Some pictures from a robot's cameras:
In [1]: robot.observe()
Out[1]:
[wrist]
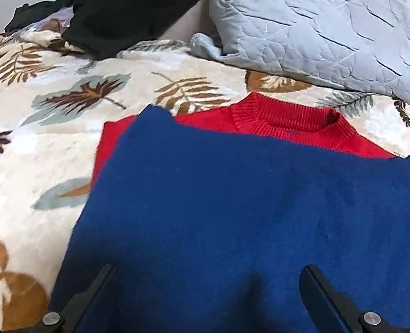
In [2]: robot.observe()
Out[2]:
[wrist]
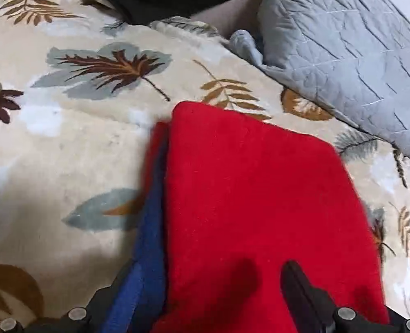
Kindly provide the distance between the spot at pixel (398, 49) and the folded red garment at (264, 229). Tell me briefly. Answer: Approximately 21.6 in.
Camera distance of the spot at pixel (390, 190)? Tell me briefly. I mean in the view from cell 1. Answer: Its depth is about 8.2 in.
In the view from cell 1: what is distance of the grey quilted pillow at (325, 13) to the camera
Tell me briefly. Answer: Maybe 14.0 in.
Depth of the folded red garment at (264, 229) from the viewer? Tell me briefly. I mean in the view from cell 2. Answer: Roughly 6.0 in.
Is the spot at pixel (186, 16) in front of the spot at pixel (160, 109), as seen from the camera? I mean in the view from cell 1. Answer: no
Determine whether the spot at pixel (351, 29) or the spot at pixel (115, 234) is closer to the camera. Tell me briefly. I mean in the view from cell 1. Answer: That's the spot at pixel (115, 234).
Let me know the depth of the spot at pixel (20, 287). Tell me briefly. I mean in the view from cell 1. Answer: Its depth is about 5.0 in.
